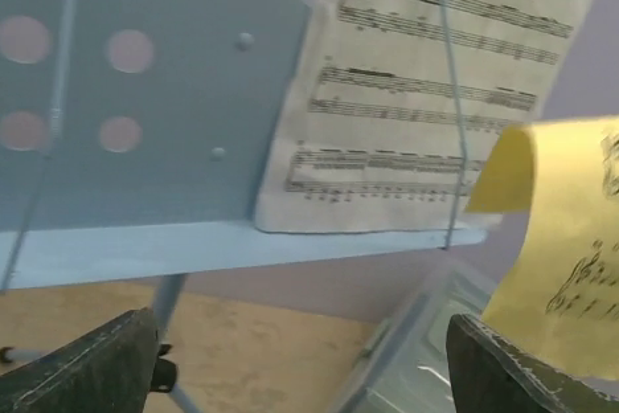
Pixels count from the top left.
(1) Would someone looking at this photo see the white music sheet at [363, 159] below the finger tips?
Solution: No.
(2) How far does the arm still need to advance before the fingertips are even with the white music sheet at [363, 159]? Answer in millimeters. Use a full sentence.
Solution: Along the gripper's pointing direction, the white music sheet at [363, 159] lies ahead of the fingertips by 187 mm.
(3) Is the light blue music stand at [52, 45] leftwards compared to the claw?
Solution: Yes
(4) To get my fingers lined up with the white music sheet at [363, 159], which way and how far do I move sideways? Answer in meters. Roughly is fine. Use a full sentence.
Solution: The lateral shift required before the jaws line up with the white music sheet at [363, 159] is 0.03 m to the right.
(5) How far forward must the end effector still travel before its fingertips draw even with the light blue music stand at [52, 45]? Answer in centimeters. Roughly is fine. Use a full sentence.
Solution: The light blue music stand at [52, 45] lies ahead of the gripper tips, along the gripper axis, by 13 cm.
